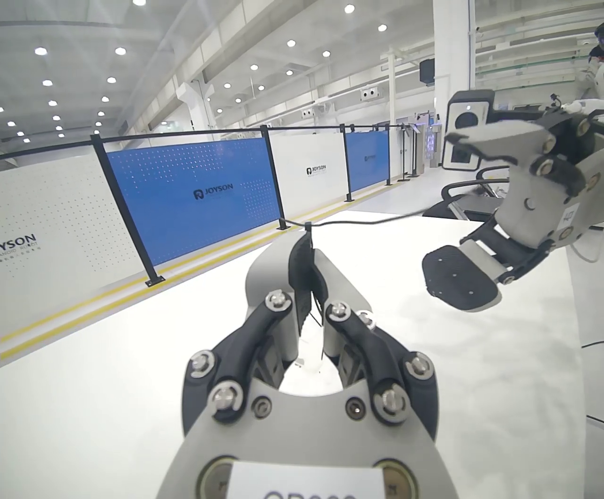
Q: Which is at less depth: point (250, 16) or point (89, 201)?
A: Point (89, 201)
Q: Is point (394, 202) less than 1.9 metres out from the lens? Answer yes or no.
A: No
Q: Between point (455, 470) and point (378, 97), which is at greater depth?
A: Point (378, 97)
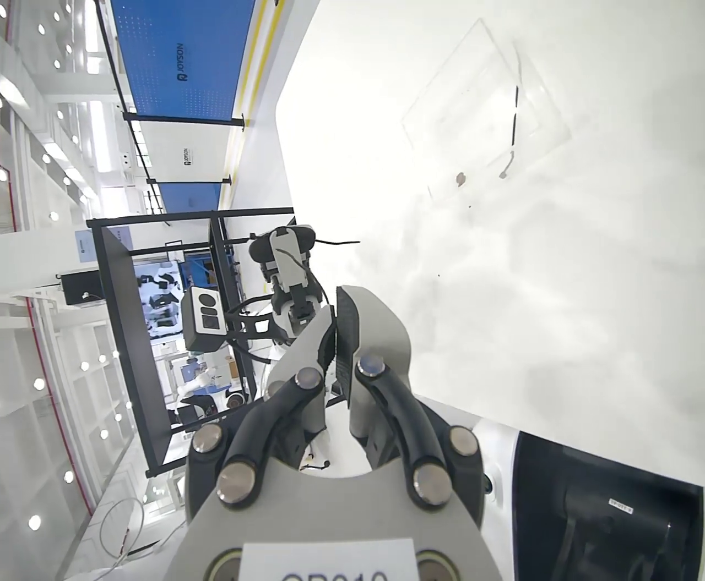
Q: Which is at less depth: point (174, 51) or point (495, 136)?
A: Point (495, 136)
Q: Is the bag at (486, 105) less than 0.38 metres out from the lens? Answer yes or no.
A: Yes
Q: Between point (562, 415) and point (587, 557), which is at greater depth?
A: Point (587, 557)
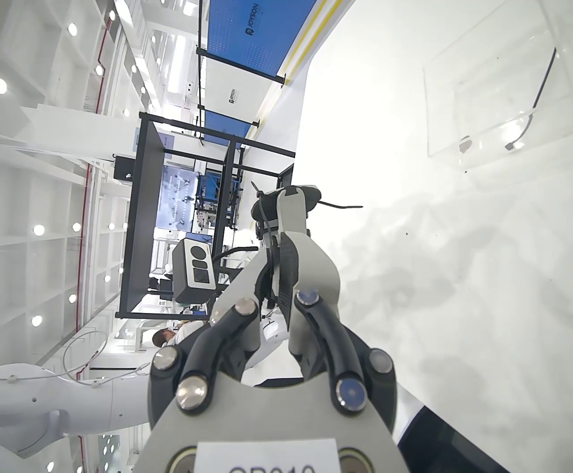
Q: Which is at less depth: point (374, 40) or point (152, 19)?
A: Point (374, 40)
Q: Is point (359, 284) less than 0.73 metres out from the lens? Answer yes or no.
A: Yes
Q: Between point (227, 94) and point (110, 332), which is at greater depth?
A: Point (110, 332)
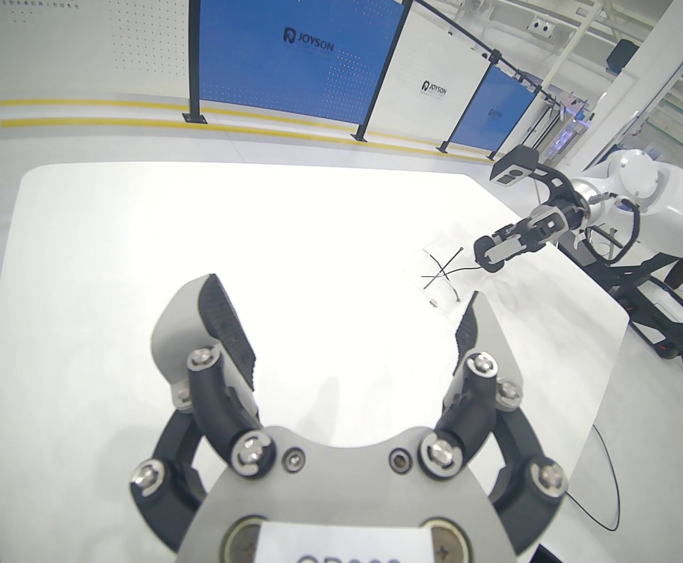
Q: Which is at less depth: point (610, 125) or point (363, 94)?
A: Point (363, 94)
Q: Is point (510, 167) less than 0.7 metres out from the lens? Answer yes or no.
A: Yes
Q: Between point (328, 412) and point (446, 116), which is at greater depth?
A: Point (446, 116)
